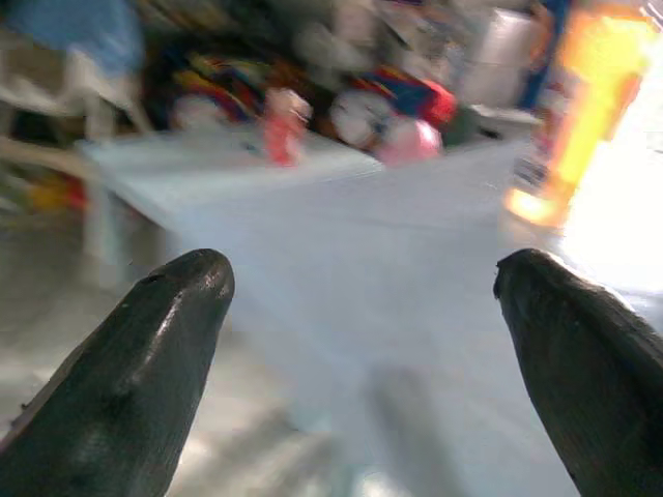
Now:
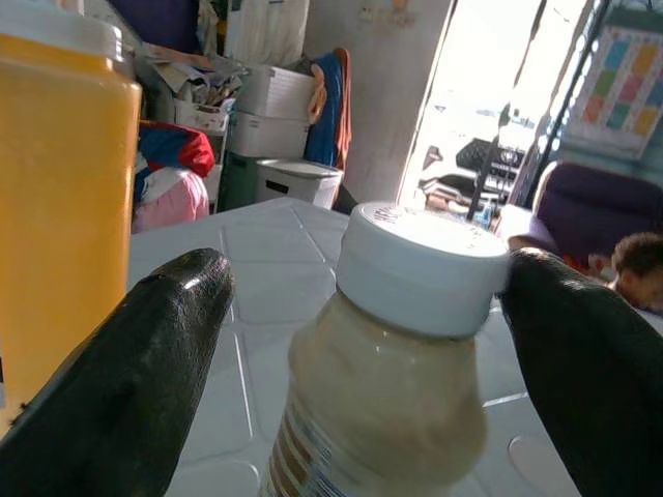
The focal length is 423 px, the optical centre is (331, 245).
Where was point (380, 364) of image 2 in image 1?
out of view
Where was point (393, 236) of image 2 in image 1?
out of view
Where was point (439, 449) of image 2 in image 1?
out of view
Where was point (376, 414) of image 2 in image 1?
out of view
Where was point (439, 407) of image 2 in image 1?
out of view
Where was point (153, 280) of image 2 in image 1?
on the gripper
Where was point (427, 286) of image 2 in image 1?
out of view
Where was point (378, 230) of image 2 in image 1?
out of view
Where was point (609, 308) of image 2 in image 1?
on the gripper
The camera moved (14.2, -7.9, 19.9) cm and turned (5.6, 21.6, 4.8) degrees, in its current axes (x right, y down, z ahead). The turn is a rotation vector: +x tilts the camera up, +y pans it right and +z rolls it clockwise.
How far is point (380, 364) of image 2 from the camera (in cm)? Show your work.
Same point in image 1: out of view, so can't triangulate
Depth ≈ 8.4 cm
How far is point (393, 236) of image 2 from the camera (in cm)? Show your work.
Same point in image 1: out of view, so can't triangulate
Depth ≈ 7.7 cm
